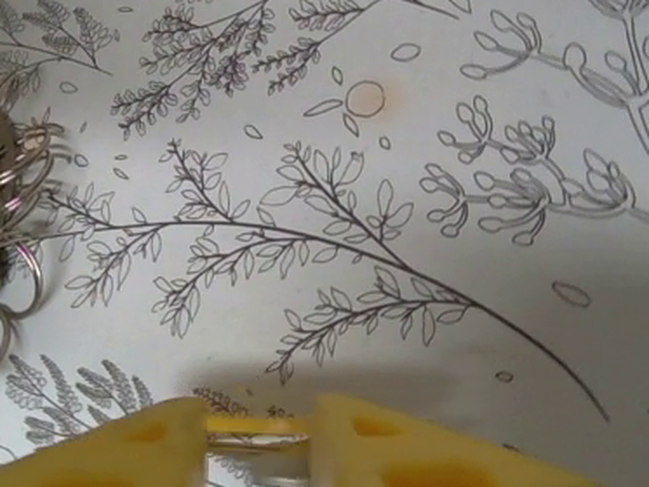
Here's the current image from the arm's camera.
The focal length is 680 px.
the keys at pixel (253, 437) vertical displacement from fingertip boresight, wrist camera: down 3.9cm
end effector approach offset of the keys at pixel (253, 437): 3.5cm
